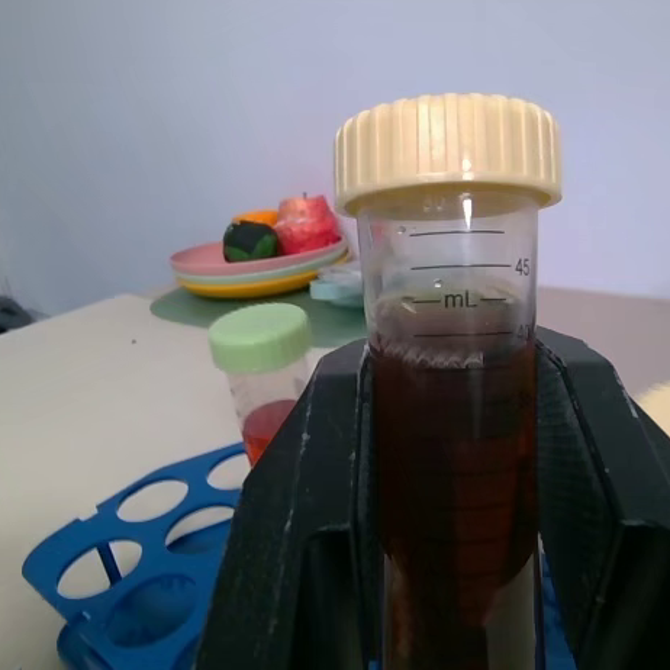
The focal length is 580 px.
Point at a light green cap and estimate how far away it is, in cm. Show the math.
Pixel: (258, 337)
Endpoints: (212, 349), (310, 327)
Span in the image = sqrt((310 - 212)^2 + (349 - 327)^2) = 100 px
Actual span ≈ 3.3 cm
Distance = focal length * actual span / span in the image = 580 * 3.3 / 100 = 19.1 cm
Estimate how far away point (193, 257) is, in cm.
72.6
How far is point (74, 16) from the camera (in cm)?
84.9
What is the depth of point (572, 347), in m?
0.08
